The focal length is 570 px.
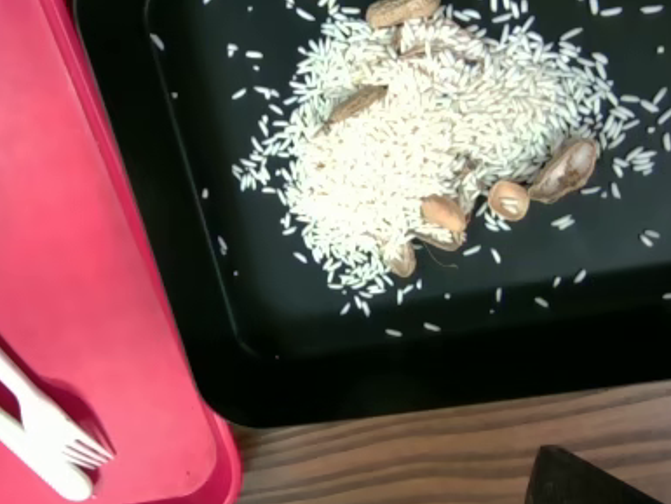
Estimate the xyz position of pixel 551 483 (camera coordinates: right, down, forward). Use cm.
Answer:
(3.3, 3.6, 9.3)

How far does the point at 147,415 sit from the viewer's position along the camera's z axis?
27.2 centimetres

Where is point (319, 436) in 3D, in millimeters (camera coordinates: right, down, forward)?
(-8, 90, 275)

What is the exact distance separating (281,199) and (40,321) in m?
0.133

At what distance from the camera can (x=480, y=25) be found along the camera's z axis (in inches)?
8.24

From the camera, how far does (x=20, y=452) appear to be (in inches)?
10.72

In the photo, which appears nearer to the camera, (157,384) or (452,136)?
(452,136)

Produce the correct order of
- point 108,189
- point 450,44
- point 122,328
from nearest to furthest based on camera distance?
point 450,44
point 108,189
point 122,328

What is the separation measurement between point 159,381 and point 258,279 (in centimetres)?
7.5

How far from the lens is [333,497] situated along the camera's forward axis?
28.9 centimetres

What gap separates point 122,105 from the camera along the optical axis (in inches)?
7.60

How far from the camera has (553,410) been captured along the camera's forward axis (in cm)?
26.7

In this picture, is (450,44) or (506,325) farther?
(506,325)

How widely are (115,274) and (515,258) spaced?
171 millimetres

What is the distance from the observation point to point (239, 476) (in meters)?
0.267

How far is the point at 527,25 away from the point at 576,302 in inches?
4.37

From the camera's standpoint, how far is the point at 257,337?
10.07 inches

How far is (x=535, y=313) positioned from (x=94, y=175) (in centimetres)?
19.4

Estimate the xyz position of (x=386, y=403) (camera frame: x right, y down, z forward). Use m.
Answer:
(0.020, 0.061, 0.232)

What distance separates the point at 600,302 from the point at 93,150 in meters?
0.218

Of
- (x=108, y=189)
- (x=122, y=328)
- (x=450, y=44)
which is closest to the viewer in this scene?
(x=450, y=44)

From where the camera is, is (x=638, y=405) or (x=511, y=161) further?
(x=638, y=405)

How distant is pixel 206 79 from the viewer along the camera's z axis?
0.217 meters
